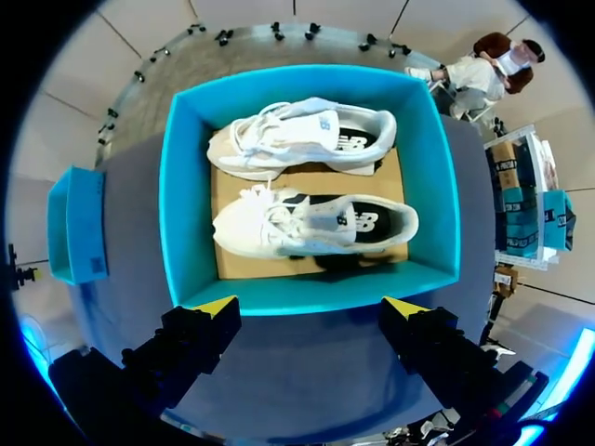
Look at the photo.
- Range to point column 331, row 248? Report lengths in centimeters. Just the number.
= 22.4
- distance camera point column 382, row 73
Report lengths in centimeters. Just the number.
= 19.4
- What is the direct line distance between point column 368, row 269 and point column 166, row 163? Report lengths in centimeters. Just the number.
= 33.9
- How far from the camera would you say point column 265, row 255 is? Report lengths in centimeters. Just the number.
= 26.5
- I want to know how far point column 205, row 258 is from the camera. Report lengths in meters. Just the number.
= 0.285
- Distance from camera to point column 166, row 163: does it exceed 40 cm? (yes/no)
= No
